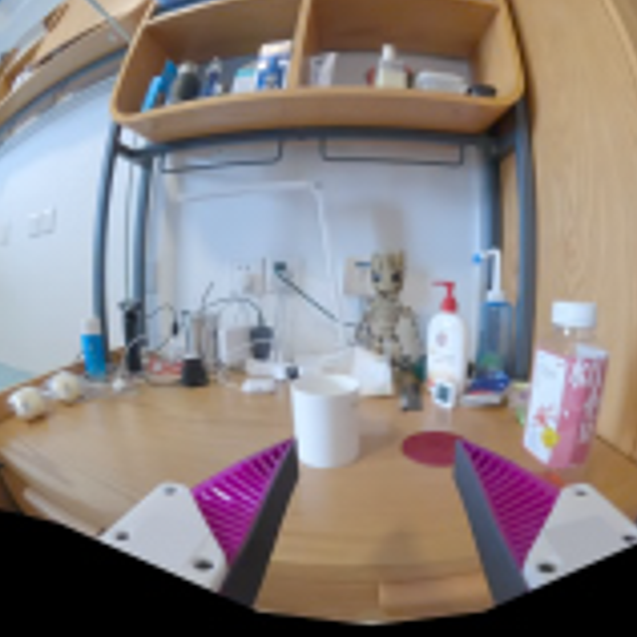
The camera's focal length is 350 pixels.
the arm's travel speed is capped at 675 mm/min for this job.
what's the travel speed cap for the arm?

the arm's travel speed is capped at 675 mm/min.

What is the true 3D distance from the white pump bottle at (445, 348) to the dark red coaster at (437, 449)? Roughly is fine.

8 in

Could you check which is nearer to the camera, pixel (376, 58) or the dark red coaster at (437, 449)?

the dark red coaster at (437, 449)

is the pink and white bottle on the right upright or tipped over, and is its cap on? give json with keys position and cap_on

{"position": "upright", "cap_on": true}

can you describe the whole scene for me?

a gripper with two purple-ridged fingers is reaching over a wooden desk with a white cup and a dark red round mat in front of it. further back there are bottles, a small tree-like figure and a tangle of cables and chargers against the wall. a wooden shelf holding assorted small items sits above the desk.

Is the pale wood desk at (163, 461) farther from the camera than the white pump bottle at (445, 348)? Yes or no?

no

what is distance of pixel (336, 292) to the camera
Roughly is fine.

30 in

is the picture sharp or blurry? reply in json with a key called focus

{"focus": "blurry"}

